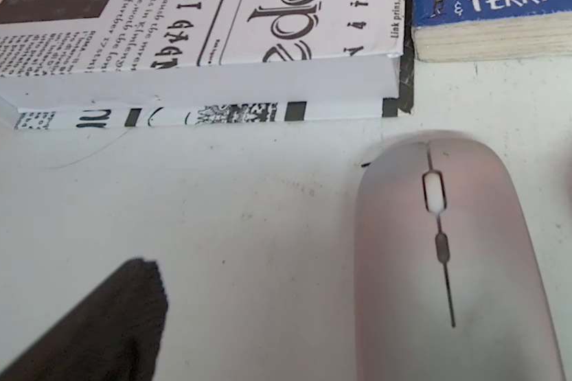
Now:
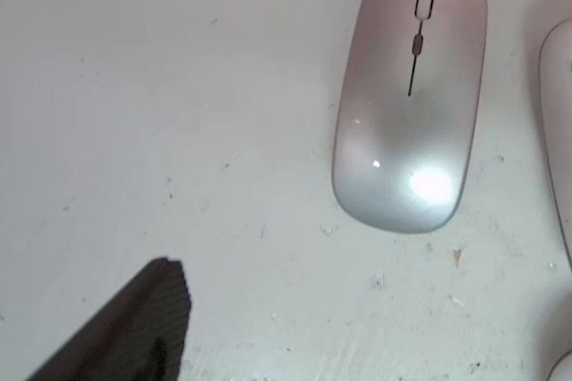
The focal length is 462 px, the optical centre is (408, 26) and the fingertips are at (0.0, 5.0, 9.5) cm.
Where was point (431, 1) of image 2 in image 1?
[441, 186]
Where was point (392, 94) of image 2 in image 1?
[430, 335]
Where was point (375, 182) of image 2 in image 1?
out of view
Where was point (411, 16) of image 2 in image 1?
[423, 213]
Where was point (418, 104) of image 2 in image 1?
[469, 339]
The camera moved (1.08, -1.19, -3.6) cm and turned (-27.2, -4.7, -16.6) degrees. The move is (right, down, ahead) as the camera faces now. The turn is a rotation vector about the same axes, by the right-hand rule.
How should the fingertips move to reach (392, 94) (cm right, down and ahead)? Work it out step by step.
In image 1: (430, 335)
Lens distortion: small, but non-square pixels can throw off triangulation
Depth ≈ 19.1 cm
Right of the camera ≈ -0.7 cm
Down from the camera ≈ 2.6 cm
From the fingertips = (right, down, depth) − fingertips = (-0.7, 2.6, 19.1) − (0.0, 5.0, 9.5) = (-0.7, -2.4, 9.6) cm
If I closed now, would that point be between the fingertips? no
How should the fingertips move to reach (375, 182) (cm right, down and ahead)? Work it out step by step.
In image 1: out of view, so can't triangulate
Depth ≈ 18.8 cm
Right of the camera ≈ -1.3 cm
Down from the camera ≈ 5.9 cm
From the fingertips = (right, down, depth) − fingertips = (-1.3, 5.9, 18.8) − (0.0, 5.0, 9.5) = (-1.3, 0.9, 9.3) cm
If I closed now, would that point be between the fingertips? no
